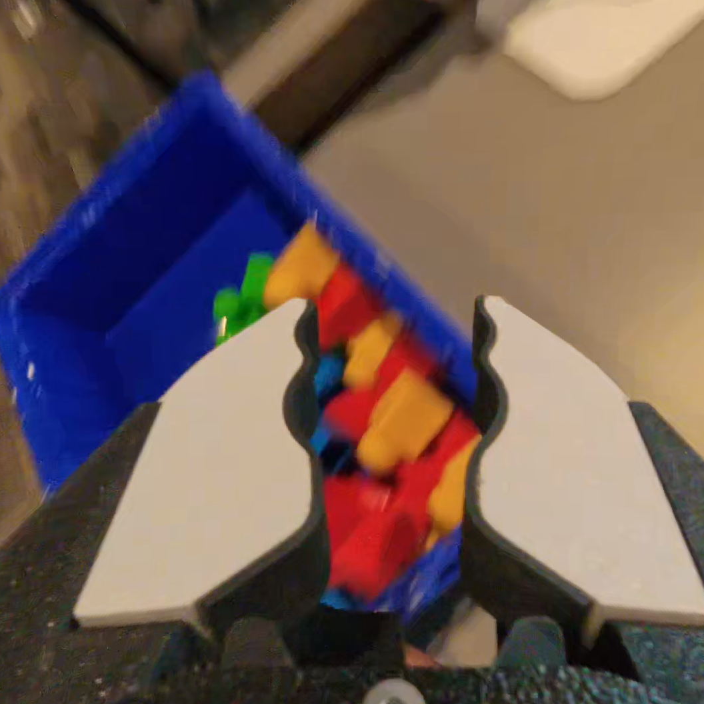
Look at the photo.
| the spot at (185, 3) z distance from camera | 2.20 metres. |
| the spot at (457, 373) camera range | 0.27 metres. |
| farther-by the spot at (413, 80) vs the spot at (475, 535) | 0.40 metres. |
